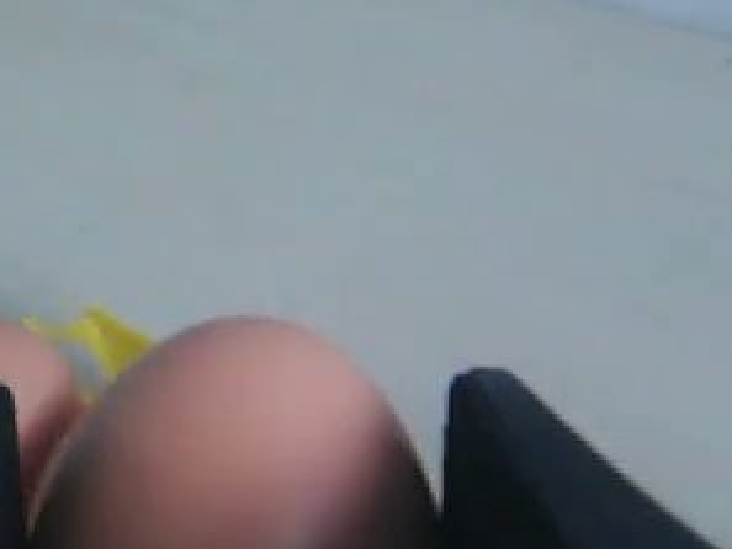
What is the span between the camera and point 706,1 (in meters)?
0.487

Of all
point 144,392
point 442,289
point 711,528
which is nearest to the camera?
point 144,392

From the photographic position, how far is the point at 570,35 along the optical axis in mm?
502

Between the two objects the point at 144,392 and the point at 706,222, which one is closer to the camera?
the point at 144,392

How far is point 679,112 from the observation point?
1.507 ft

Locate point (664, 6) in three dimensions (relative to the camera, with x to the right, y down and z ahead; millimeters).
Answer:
(119, -109, 500)

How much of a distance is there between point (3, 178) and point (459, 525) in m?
0.378

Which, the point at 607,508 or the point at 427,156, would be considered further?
the point at 427,156

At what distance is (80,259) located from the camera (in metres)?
0.421

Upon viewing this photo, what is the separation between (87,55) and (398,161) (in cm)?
16.2

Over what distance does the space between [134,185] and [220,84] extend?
71 mm

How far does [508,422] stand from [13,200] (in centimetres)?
37.3

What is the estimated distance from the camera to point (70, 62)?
517 millimetres

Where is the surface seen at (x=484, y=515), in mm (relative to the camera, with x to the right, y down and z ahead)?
(10, 20, 109)

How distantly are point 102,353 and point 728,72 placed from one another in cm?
26.7

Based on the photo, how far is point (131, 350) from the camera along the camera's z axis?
0.341 metres

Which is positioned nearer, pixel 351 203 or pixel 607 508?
pixel 607 508

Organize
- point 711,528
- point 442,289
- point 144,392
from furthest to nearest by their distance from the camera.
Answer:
point 442,289 → point 711,528 → point 144,392

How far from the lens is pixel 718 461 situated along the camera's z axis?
13.51 inches

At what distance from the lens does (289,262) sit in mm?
413

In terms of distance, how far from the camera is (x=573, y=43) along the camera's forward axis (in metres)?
0.497

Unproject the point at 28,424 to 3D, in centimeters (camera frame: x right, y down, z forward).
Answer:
(-7.8, 3.5, 28.2)

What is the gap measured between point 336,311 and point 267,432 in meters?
0.283
